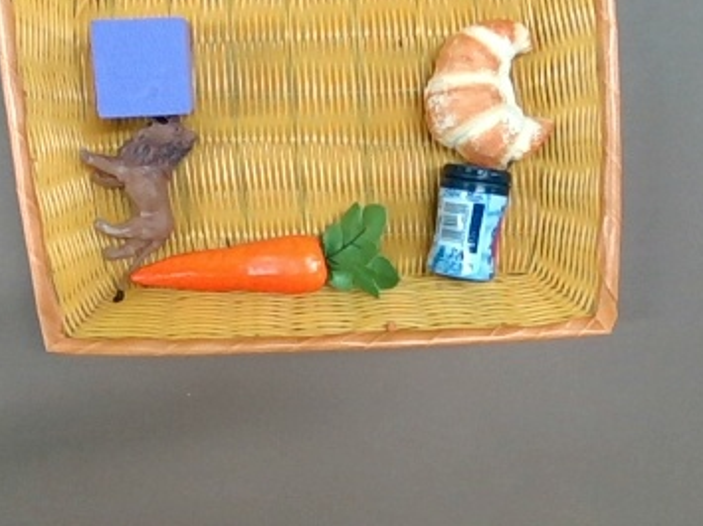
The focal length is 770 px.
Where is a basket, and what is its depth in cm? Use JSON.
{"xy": [321, 6], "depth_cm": 54.3}
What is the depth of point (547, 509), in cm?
60.6
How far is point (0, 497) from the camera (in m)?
0.601
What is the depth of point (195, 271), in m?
0.551
